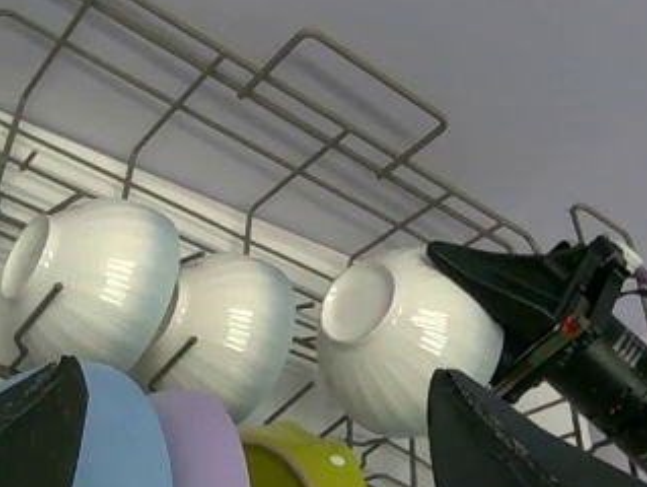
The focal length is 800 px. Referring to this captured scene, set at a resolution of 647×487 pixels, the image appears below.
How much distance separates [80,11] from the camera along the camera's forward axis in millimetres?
492

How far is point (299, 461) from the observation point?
347 millimetres

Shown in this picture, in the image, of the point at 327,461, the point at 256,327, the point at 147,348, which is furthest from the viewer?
the point at 256,327

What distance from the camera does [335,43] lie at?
518 mm

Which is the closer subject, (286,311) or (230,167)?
(286,311)

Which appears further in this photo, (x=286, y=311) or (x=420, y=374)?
(x=286, y=311)

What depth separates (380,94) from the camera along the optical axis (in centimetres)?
56.6

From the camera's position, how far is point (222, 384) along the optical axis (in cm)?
46.2

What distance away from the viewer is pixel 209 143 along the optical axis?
0.600 meters

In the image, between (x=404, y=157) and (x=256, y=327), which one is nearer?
(x=256, y=327)

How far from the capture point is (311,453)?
0.352 m

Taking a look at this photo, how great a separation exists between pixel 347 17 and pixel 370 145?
0.352 feet

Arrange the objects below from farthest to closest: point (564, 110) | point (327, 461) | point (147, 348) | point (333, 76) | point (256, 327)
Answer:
point (564, 110), point (333, 76), point (256, 327), point (147, 348), point (327, 461)

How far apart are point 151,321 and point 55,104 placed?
218 millimetres

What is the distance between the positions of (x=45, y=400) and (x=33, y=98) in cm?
47.6

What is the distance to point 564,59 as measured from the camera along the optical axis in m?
0.554

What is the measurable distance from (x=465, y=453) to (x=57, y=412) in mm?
68

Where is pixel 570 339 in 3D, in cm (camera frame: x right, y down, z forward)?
(13.5, 5.3, 44.0)

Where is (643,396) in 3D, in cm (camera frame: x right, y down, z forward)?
(18.1, 8.7, 45.2)

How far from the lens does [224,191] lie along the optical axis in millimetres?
652

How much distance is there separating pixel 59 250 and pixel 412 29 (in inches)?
10.43

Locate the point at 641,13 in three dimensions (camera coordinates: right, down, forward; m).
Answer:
(0.202, -0.146, 0.522)

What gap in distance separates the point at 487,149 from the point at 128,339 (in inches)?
13.16
